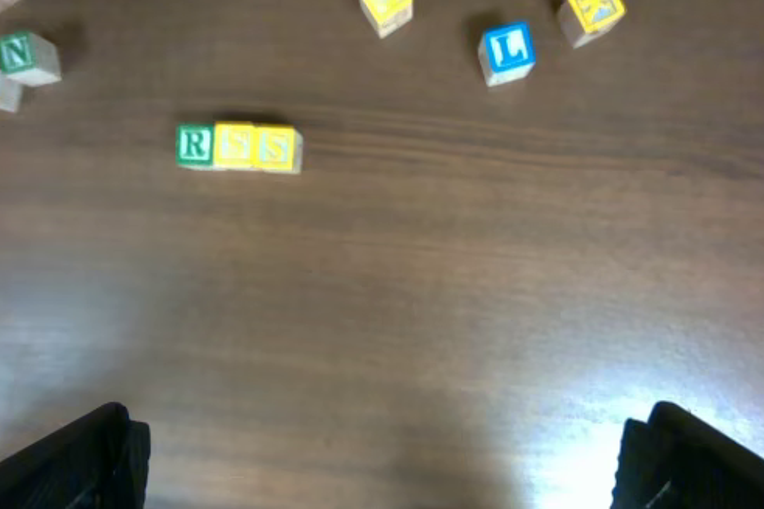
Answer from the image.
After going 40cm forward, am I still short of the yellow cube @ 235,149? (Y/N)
N.
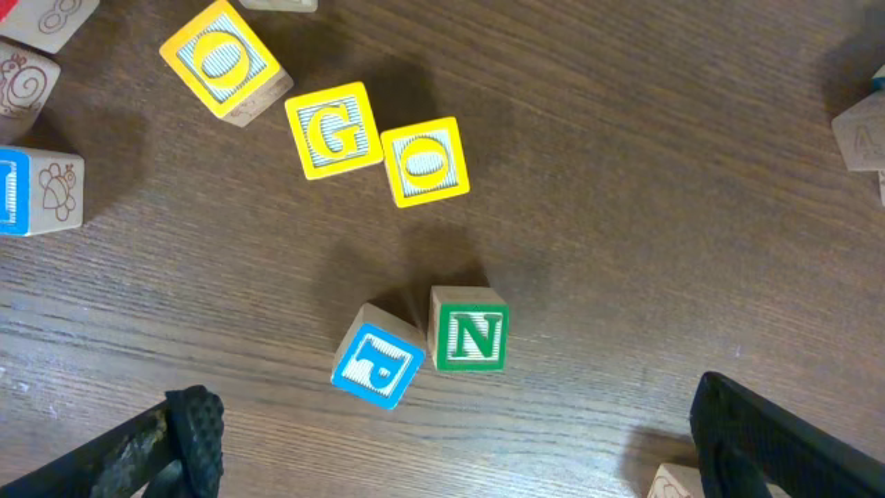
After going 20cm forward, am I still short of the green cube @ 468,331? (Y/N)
N.
